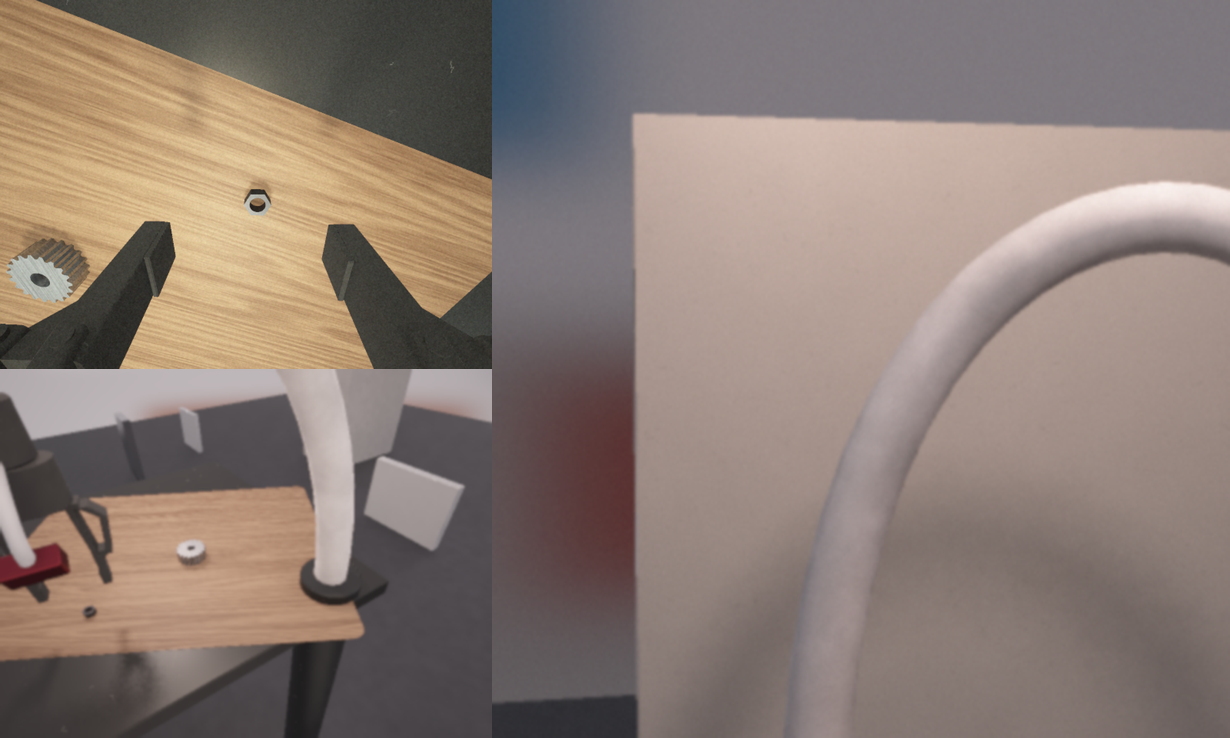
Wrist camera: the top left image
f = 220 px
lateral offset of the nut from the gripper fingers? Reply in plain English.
To line the gripper up with the nut, it needs to move 0.6 cm right.
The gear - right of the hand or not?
No.
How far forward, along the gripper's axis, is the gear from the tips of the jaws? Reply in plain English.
For the fingertips to be even with the gear, the arm must advance 4.3 cm.
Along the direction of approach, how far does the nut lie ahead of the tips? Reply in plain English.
Only counting the approach direction, the nut is forward of the fingertip plane by 5.7 cm.
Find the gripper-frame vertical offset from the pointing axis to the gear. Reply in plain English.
To line the gripper up with the gear in its own frame, it must move 6.0 cm down.
